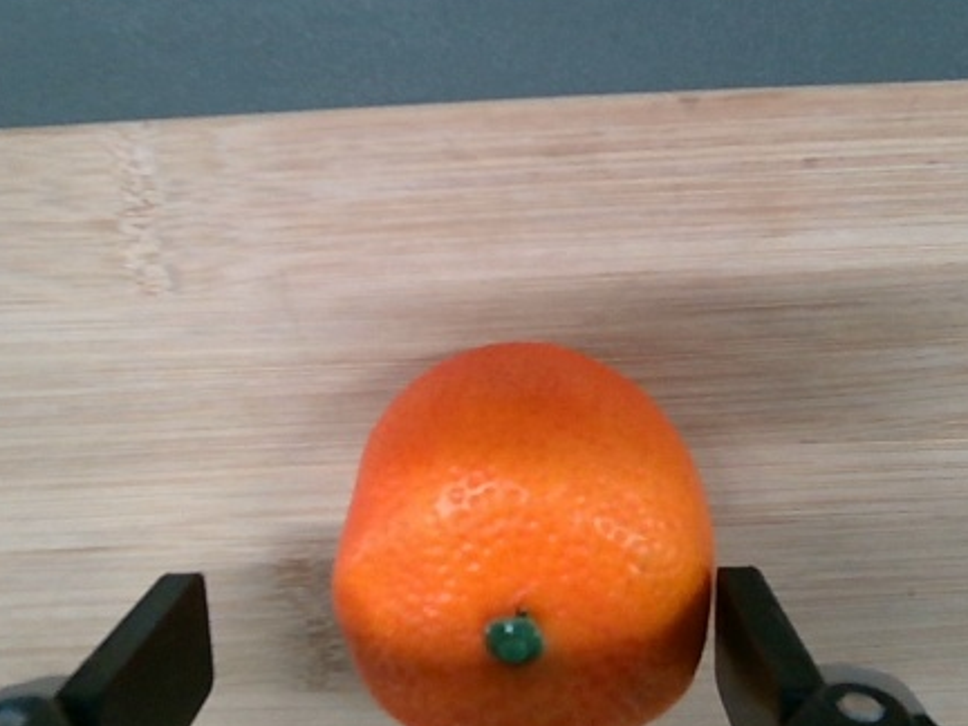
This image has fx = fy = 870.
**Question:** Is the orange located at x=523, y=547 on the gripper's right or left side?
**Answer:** right

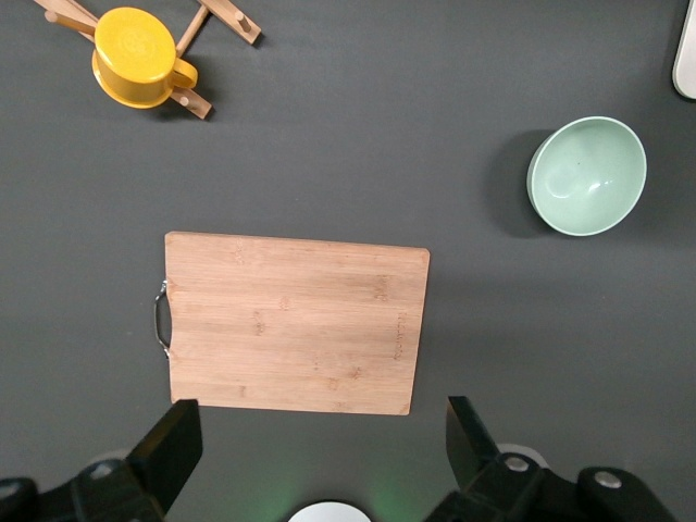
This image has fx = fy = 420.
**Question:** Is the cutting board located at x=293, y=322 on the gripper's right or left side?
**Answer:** left

